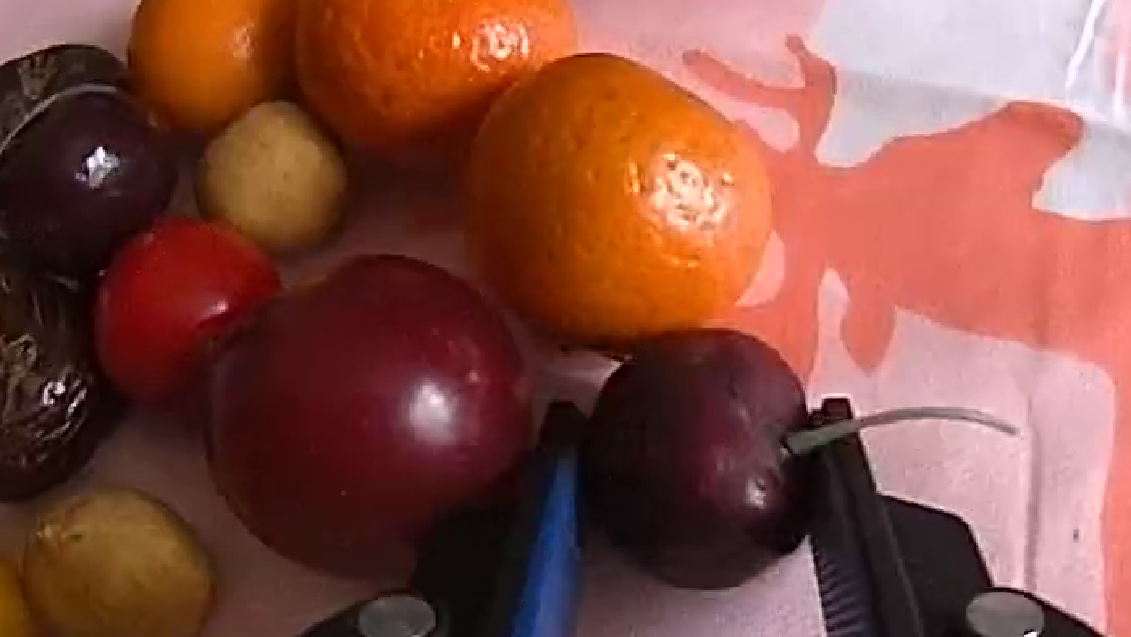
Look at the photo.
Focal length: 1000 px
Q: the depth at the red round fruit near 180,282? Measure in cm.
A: around 12.0 centimeters
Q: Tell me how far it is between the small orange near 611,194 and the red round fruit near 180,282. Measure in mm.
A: around 61 millimeters
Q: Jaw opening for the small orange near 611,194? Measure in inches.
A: around 1.5 inches
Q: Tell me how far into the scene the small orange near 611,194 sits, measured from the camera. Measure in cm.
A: around 11.5 centimeters
